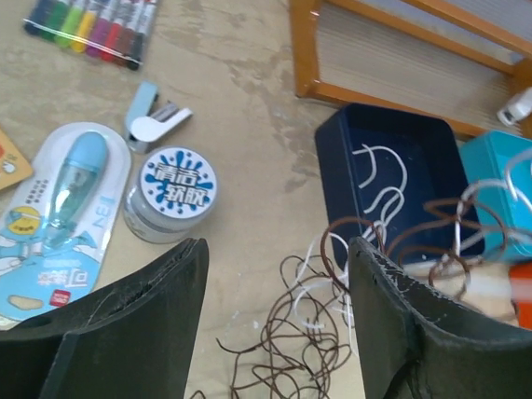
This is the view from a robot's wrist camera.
1. Is the round tin at column 171, row 194's pixel x-coordinate greater than half the image width?
No.
2. Between the round tin at column 171, row 194 and the image centre, which has the smaller pixel x-coordinate, the object or the centre?
The object.
